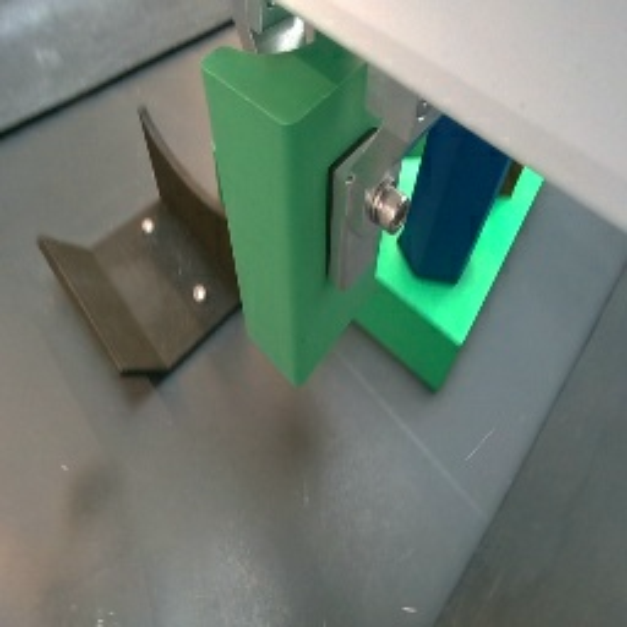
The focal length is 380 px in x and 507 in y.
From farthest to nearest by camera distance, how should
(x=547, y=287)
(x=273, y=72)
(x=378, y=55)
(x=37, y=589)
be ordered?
(x=547, y=287)
(x=37, y=589)
(x=273, y=72)
(x=378, y=55)

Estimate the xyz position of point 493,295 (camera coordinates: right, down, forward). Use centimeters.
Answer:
(16.0, -1.2, 32.5)

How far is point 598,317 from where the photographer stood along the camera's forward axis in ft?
1.047

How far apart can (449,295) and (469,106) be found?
202 mm

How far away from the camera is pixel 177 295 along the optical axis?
302mm

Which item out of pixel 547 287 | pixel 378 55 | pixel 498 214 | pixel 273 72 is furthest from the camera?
pixel 547 287

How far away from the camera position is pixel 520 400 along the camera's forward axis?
0.282 m

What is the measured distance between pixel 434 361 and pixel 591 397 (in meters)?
0.108

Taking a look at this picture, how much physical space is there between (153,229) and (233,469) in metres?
0.176

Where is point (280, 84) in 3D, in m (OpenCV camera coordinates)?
(-0.008, -0.051, 0.114)

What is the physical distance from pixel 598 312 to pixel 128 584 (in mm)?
385

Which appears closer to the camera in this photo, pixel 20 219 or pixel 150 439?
pixel 150 439

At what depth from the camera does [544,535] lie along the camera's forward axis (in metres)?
0.212

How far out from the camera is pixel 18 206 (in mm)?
347

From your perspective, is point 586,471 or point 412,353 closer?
point 586,471

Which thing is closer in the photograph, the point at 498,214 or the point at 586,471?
the point at 586,471

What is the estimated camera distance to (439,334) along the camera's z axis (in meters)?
0.250

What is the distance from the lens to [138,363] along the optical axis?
25.4 centimetres

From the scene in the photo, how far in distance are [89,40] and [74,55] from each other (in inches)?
0.83

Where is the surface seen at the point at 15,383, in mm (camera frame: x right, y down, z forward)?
(-208, 38, 272)

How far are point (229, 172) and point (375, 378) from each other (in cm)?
18.5

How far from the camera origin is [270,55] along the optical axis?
120mm

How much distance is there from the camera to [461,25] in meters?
0.065
